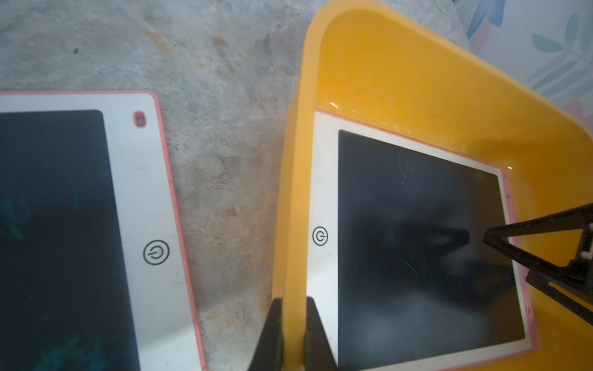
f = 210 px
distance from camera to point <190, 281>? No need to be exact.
12 cm
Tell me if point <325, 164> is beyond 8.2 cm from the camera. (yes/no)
yes
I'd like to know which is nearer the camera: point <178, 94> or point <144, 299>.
point <144, 299>
